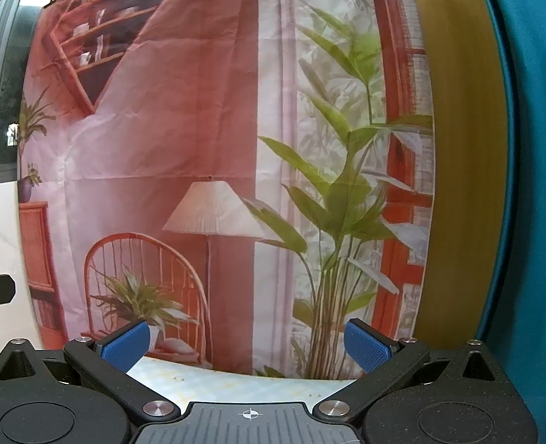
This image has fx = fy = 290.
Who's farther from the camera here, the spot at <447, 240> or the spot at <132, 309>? spot at <132, 309>
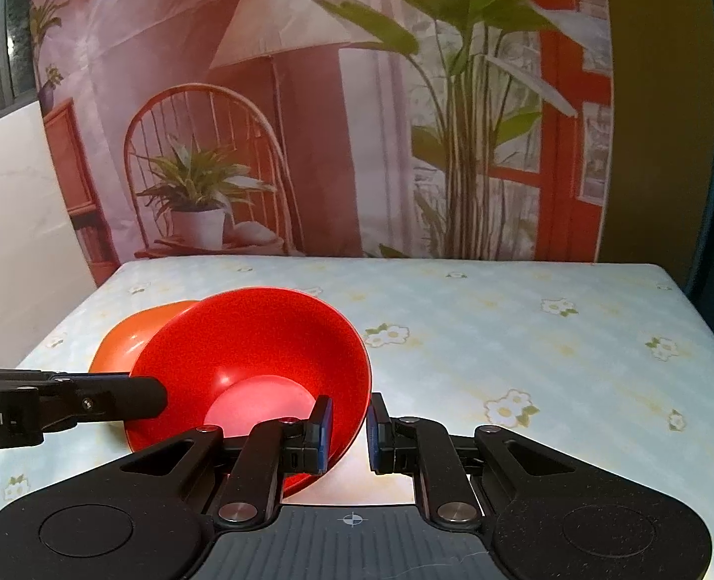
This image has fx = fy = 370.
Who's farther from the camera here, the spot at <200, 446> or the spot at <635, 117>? spot at <635, 117>
